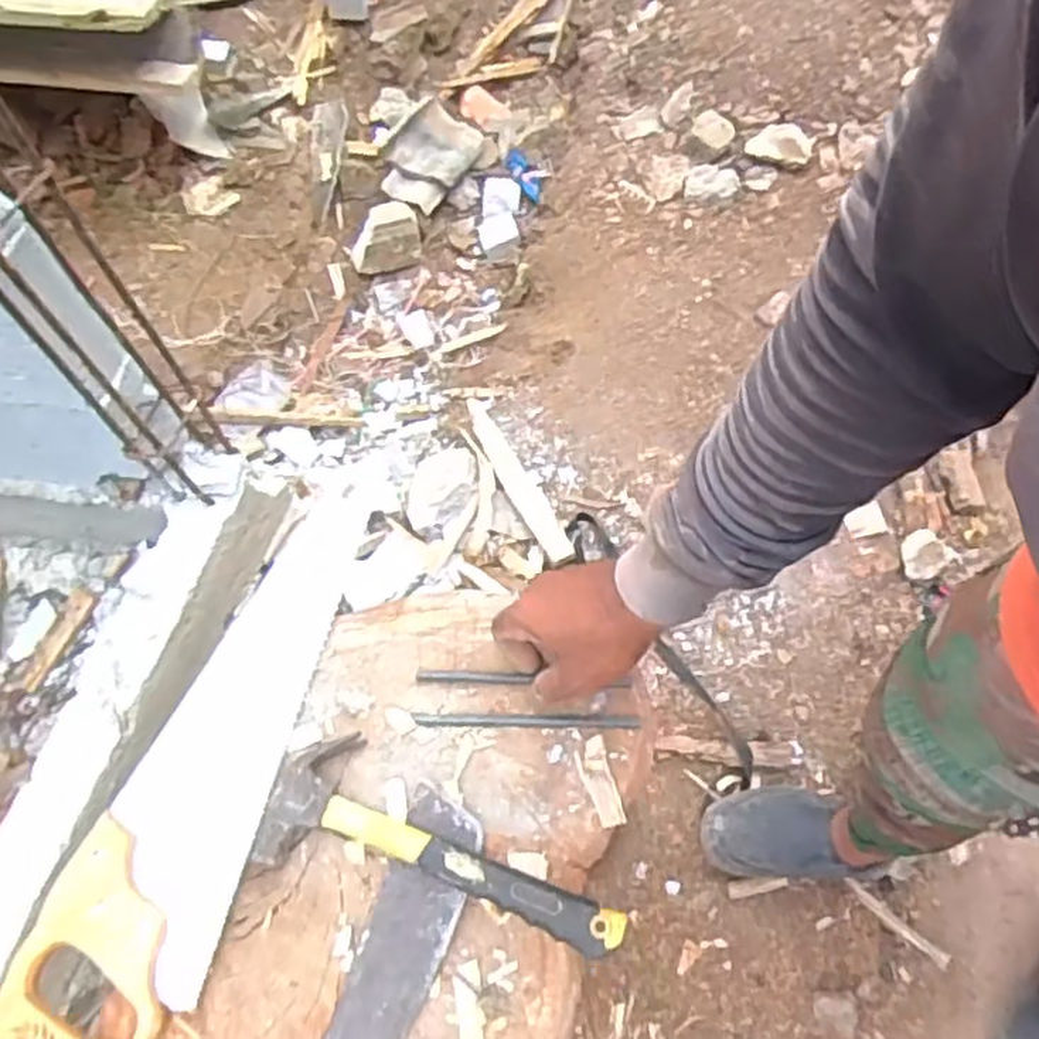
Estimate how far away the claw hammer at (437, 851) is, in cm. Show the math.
Edge pixels: (262, 815), (627, 915)
Actual size across the line of sight ~ 26.6 cm
Size in the image = sqrt((627 - 262)**2 + (915 - 815)**2) = 378 px
Focal length ~ 870 px
Distance from the camera = focal length * actual size / size in the image = 870 * 26.6 / 378 = 61.2 cm
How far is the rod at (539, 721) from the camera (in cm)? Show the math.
Edge pixels: (413, 721), (639, 721)
Actual size across the line of sight ~ 17.4 cm
Size in the image = 639 - 413 = 226 px
Distance from the camera = focal length * actual size / size in the image = 870 * 17.4 / 226 = 67.0 cm
